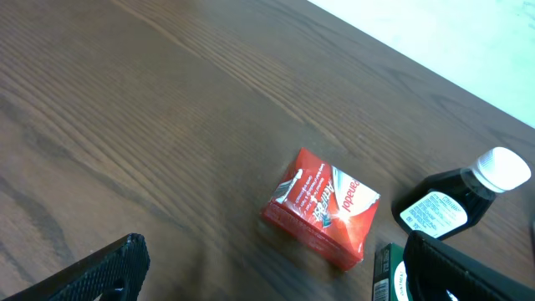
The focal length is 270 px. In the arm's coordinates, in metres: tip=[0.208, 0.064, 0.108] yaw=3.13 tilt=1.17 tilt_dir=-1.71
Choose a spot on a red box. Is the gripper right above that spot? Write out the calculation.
Red box: at (322, 208)
Going straight down, the gripper lands: below the picture
Offset right in the picture ≈ 0.072 m
Offset up in the picture ≈ 0.070 m
Picture right, in the arm's axes = (cos(yaw), sin(yaw)) = (cos(3.13), sin(3.13)) = (-1.000, 0.012)
Picture up, in the arm's axes = (-sin(yaw), cos(yaw)) = (-0.012, -1.000)
Move = offset right × picture right + offset up × picture up = 0.072 × (-1.000, 0.012) + 0.070 × (-0.012, -1.000) = (-0.073, -0.069) m
New position = tip + move = (0.208, 0.064) + (-0.073, -0.069) = (0.135, -0.005) m
Distance to move = √((-0.073)² + (-0.069)²) = 0.100 m
Lined up (within 0.02 m)? 0.100 ≥ 0.02, so no
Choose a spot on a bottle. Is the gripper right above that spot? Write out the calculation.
Bottle: at (456, 201)
Going straight down, the gripper lands: below the picture
Offset right in the picture ≈ 0.178 m
Offset up in the picture ≈ 0.077 m
Picture right, in the arm's axes = (cos(yaw), sin(yaw)) = (cos(3.13), sin(3.13)) = (-1.000, 0.012)
Picture up, in the arm's axes = (-sin(yaw), cos(yaw)) = (-0.012, -1.000)
Move = offset right × picture right + offset up × picture up = 0.178 × (-1.000, 0.012) + 0.077 × (-0.012, -1.000) = (-0.179, -0.075) m
New position = tip + move = (0.208, 0.064) + (-0.179, -0.075) = (0.029, -0.011) m
Distance to move = √((-0.179)² + (-0.075)²) = 0.194 m
Lined up (within 0.02 m)? 0.194 ≥ 0.02, so no
